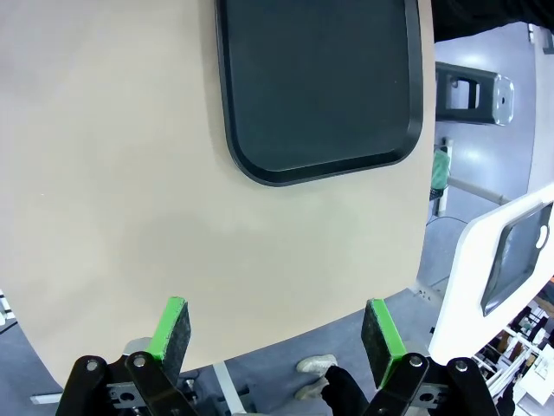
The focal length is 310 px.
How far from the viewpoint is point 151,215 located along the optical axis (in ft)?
0.991

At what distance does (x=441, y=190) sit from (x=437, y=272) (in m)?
0.836

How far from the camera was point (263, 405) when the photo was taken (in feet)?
6.325

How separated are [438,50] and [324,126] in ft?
5.571

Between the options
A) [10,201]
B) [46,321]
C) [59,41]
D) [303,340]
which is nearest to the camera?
[59,41]

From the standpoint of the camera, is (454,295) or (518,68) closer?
(454,295)

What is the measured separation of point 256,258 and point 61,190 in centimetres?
23.3

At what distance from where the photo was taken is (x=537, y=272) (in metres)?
0.997

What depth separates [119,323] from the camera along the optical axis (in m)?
0.325

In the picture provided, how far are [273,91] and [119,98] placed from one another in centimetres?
15.4

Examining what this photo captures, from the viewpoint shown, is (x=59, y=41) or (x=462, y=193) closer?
(x=59, y=41)

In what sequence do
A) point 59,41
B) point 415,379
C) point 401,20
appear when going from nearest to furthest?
point 415,379 → point 59,41 → point 401,20

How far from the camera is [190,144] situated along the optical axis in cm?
29.3

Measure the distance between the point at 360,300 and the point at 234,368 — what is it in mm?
1469

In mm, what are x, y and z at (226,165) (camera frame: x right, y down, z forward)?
(-53, -51, 316)

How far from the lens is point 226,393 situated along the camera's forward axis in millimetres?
1311

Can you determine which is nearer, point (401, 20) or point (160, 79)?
point (160, 79)

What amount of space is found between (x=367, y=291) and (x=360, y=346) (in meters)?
1.884

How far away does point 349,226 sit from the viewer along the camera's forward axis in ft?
1.362

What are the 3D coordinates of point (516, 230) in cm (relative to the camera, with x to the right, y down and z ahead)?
(66.0, 4.5, 68.6)

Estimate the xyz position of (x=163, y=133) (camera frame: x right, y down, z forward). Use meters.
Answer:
(-0.109, -0.077, 0.278)

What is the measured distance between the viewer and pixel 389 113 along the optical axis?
373 millimetres

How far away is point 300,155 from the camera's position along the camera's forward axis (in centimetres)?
34.2
